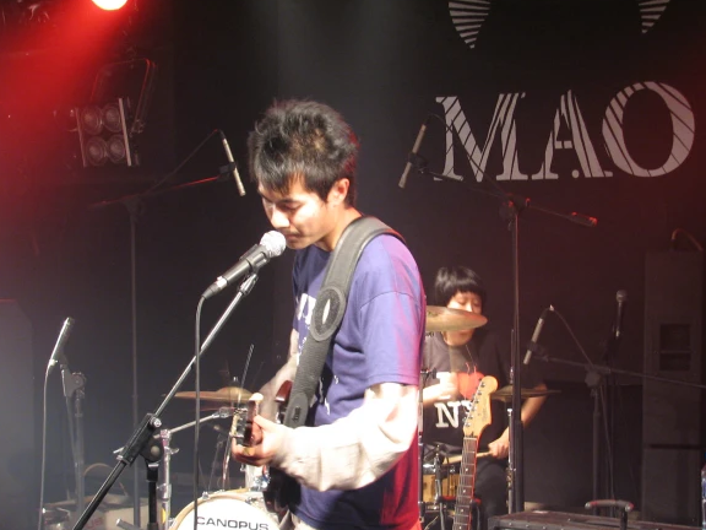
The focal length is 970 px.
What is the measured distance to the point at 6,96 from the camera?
642 centimetres

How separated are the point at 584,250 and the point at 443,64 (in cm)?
143

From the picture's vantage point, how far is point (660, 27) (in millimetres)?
5552

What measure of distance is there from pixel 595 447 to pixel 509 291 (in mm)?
1060

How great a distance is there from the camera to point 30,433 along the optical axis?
5401 mm

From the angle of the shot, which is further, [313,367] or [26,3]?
[26,3]

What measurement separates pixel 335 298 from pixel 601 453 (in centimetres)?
374

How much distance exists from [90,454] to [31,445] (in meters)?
1.10

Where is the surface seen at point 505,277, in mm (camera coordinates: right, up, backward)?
(917, -78, -5890)

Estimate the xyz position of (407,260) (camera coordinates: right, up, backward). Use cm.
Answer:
(13, 1, -227)

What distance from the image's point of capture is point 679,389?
493 cm

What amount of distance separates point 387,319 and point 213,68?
4.22 metres

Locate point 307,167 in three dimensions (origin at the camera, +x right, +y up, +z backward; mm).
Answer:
(-109, 231, -2322)

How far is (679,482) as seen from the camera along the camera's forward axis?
4.86m

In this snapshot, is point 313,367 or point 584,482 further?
point 584,482

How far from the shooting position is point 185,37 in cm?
607

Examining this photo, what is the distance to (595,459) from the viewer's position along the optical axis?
17.7ft

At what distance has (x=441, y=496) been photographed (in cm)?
455

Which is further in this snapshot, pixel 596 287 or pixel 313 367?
pixel 596 287

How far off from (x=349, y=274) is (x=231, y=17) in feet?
13.8

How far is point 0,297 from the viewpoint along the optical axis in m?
6.28
